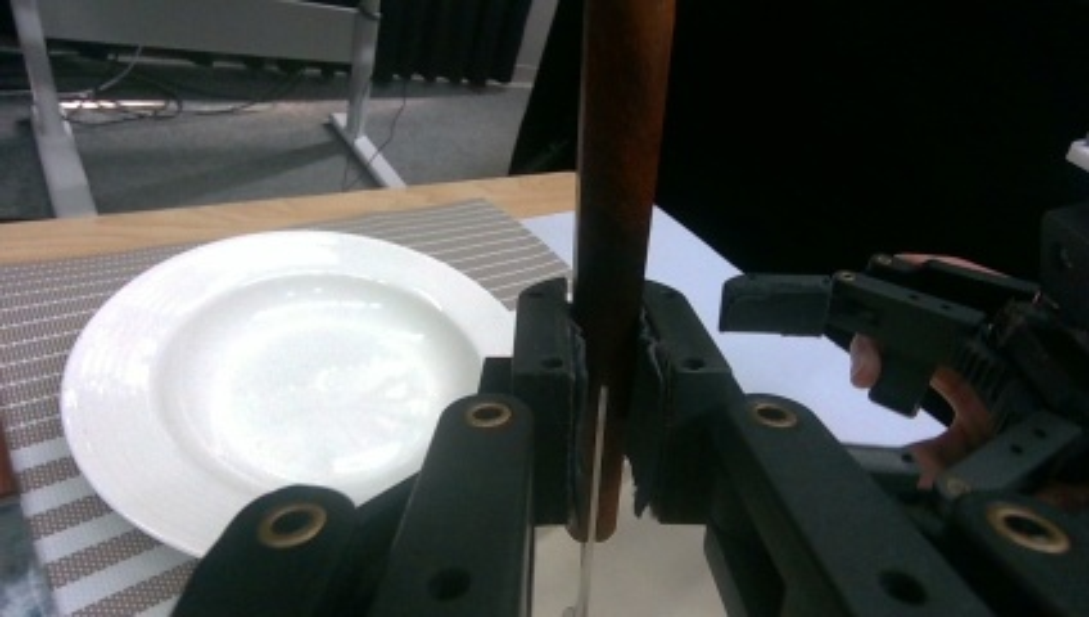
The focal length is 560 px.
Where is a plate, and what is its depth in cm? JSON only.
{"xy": [270, 366], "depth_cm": 29.2}
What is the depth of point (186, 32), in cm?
137.7
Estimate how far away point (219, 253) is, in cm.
30.4
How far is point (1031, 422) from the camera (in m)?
0.15
